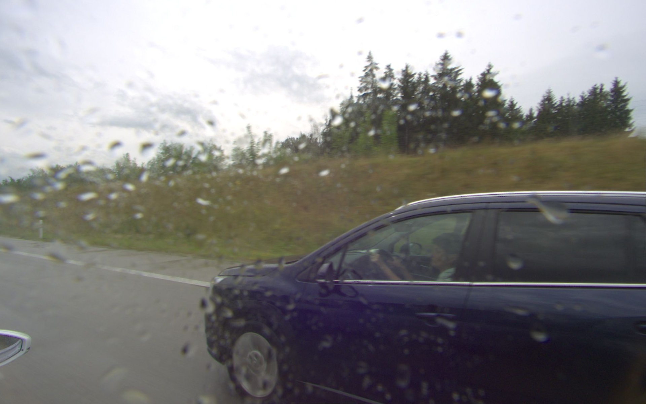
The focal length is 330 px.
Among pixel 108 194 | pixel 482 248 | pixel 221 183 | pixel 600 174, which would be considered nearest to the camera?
pixel 482 248

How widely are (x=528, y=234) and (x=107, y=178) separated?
4586cm

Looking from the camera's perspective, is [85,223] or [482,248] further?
[85,223]

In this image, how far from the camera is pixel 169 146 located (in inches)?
1270

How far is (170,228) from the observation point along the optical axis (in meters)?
19.4

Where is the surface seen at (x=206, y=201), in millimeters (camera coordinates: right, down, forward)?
(-7449, -415, 20998)

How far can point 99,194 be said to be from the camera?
31.9m

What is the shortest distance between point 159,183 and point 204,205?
34.5ft

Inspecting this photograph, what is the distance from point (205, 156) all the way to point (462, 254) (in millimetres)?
29957

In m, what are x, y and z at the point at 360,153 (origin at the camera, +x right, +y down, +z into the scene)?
(2.32, -3.36, 20.93)

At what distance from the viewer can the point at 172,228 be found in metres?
19.3

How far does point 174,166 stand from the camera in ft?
98.2

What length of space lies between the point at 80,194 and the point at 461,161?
1433 inches

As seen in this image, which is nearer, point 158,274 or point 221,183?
point 158,274

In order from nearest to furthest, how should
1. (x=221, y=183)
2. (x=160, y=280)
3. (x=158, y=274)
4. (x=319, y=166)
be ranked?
(x=160, y=280) < (x=158, y=274) < (x=319, y=166) < (x=221, y=183)

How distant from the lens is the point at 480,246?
230 cm

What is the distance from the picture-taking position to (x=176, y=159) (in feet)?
98.4

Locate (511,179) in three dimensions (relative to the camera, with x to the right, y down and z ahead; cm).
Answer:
(738, -109, 1294)

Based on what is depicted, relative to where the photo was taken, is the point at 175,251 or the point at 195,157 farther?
the point at 195,157

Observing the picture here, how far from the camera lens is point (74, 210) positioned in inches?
1140

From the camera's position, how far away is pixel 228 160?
33015mm

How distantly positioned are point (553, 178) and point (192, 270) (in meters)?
12.7

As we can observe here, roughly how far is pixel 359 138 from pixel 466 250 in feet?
64.3
